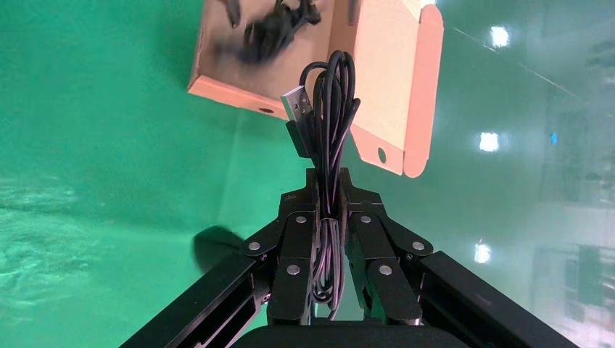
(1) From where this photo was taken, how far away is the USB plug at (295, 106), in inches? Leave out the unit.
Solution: 5.5
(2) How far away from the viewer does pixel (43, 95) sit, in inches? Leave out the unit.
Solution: 11.0
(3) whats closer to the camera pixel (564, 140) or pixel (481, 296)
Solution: pixel (481, 296)
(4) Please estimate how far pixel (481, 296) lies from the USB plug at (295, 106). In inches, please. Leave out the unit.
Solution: 3.9
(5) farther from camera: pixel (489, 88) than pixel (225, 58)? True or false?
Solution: True
